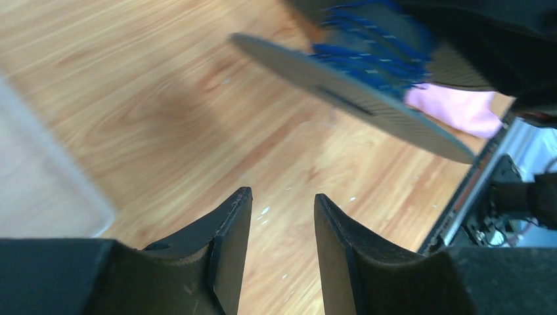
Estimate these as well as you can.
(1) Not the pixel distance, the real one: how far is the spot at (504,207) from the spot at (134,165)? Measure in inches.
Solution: Roughly 22.4 in.
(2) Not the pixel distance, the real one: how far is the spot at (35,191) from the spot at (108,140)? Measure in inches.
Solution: Roughly 2.7 in.
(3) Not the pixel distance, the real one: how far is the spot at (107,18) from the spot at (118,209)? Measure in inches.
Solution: Roughly 7.2 in.
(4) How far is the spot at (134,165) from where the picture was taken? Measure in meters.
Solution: Roughly 0.268 m.
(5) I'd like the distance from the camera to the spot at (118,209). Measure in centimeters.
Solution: Roughly 25.8 cm.
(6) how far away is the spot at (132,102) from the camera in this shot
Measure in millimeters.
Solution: Roughly 272 mm.
